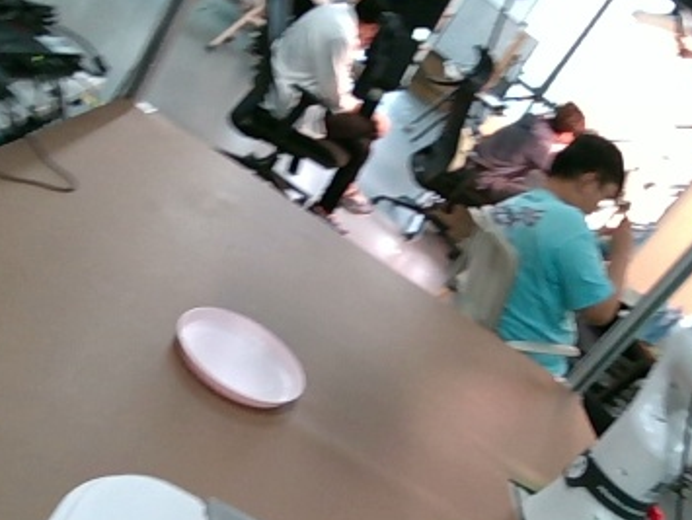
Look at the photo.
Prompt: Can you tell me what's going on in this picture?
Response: A shallow pink plate sits on a brown table while several people sit on chairs in the background, with part of a white robot arm at the lower right.

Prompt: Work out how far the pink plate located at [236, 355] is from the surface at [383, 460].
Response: 248 millimetres.

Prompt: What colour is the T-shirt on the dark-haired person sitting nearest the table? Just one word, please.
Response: Turquoise

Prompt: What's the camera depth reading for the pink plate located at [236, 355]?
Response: 1010 millimetres.

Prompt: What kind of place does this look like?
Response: A busy workshop or lab

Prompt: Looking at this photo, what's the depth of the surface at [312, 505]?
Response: 852 millimetres.

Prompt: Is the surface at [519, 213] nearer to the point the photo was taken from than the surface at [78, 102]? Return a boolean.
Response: False

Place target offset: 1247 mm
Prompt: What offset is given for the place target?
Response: The place target offset is 1247 mm.

